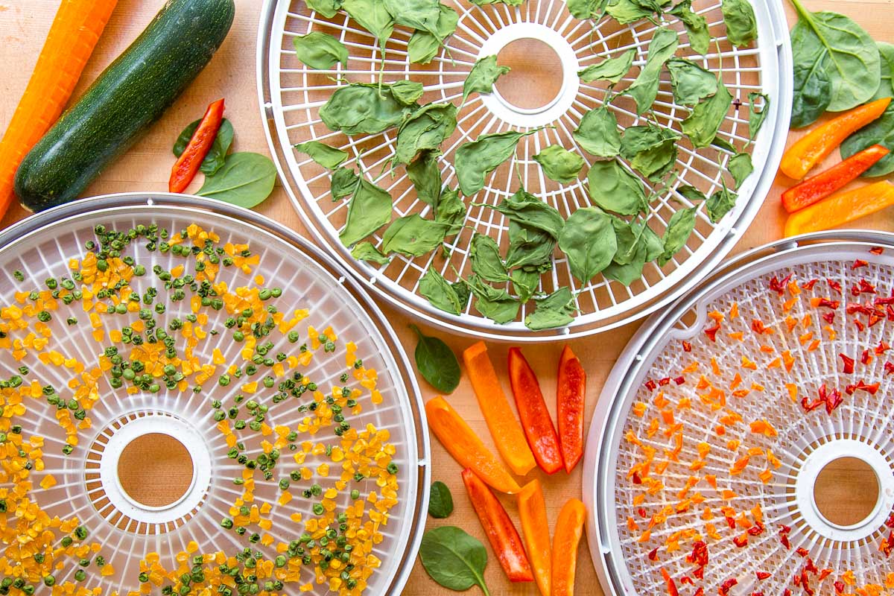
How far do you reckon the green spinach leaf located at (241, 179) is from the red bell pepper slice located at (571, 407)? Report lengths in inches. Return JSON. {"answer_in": 10.0}
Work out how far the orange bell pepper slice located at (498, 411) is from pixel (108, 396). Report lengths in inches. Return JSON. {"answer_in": 9.4}
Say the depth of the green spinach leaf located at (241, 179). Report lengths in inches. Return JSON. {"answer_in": 24.4}
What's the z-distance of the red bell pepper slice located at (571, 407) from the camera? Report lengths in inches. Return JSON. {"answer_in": 25.2}
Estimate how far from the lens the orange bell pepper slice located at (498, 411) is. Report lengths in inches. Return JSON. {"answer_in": 25.0}
